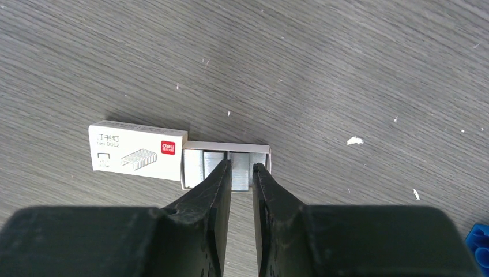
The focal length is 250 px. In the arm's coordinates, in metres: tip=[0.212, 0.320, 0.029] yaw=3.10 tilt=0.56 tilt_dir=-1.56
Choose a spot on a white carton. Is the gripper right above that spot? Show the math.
White carton: pixel (135, 149)
Where the gripper would land: (241, 162)
Offset right in the image ≈ -0.063 m
Offset up in the image ≈ 0.010 m
Image right, in the arm's axes = (cos(yaw), sin(yaw)) = (cos(3.10), sin(3.10)) = (-0.999, 0.042)
Image up, in the arm's axes = (-sin(yaw), cos(yaw)) = (-0.042, -0.999)
Move = offset right * image right + offset up * image up = -0.063 * (-0.999, 0.042) + 0.010 * (-0.042, -0.999) = (0.063, -0.013) m
Goal = tip + move = (0.212, 0.320) + (0.063, -0.013) = (0.275, 0.307) m
Distance to move = sqrt(0.063^2 + (-0.013)^2) = 0.064 m
Lined up (within 0.02 m)? 0.064 >= 0.02, so no
